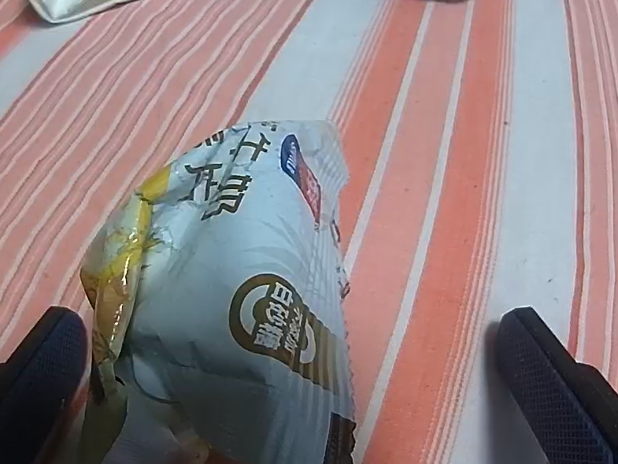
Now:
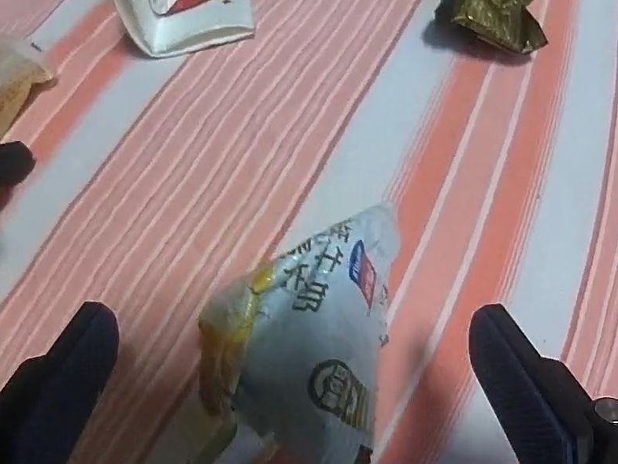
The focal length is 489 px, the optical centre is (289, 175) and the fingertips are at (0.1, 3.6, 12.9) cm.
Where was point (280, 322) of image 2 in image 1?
[186, 249]
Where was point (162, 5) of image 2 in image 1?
out of view
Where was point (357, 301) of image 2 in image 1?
[296, 202]
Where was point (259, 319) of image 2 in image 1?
[157, 249]
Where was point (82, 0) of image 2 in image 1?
out of view
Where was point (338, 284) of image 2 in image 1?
[267, 176]
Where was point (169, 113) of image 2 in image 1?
[67, 71]
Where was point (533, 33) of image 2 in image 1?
out of view
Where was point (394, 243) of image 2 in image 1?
[341, 168]
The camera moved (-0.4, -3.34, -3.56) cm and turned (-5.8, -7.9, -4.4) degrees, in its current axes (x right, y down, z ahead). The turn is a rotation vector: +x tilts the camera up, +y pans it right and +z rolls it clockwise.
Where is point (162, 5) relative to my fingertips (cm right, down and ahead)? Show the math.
Match in image 1: out of view, so can't triangulate
Estimated depth ≈ 22.3 cm
Right of the camera ≈ -6.2 cm
Down from the camera ≈ -8.3 cm
Offset = (right, down, depth) − fingertips = (-6.2, -8.3, 22.3) − (0.1, 3.6, 12.9) = (-6.3, -11.9, 9.4) cm
Would closing now pinch that exact spot? no
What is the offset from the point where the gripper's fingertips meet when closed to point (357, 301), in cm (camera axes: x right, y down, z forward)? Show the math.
Match in image 1: (296, 202)
Lens distortion: small
Without the rotation = (296, 202) rotated by (5.8, 7.9, 4.4) degrees = (364, 156)
Disparity in y = 156 − 301 = -145 px
Pixels from centre = 156 − 175 = -19 px
Depth = (focal length × move down − pixels from centre × move ahead) ÷ disparity = (489 × (-3.34) − (-19) × (-3.56)) ÷ (-145) = (-1633.26 − 67.64) ÷ (-145) = -1700.9 ÷ (-145) = 11.7 cm
Right of the camera = (x − centre x) × depth ÷ focal length = (357 − 289) × 11.7 ÷ 489 = 1.6 cm
Down from the camera = (y − centre y) × depth ÷ focal length = (301 − 175) × 11.7 ÷ 489 = 3.0 cm
Offset = (right, down, depth) − fingertips = (1.6, 3.0, 11.7) − (0.1, 3.6, 12.9) = (1.5, -0.6, -1.2) cm
Would closing now pinch that exact spot? yes
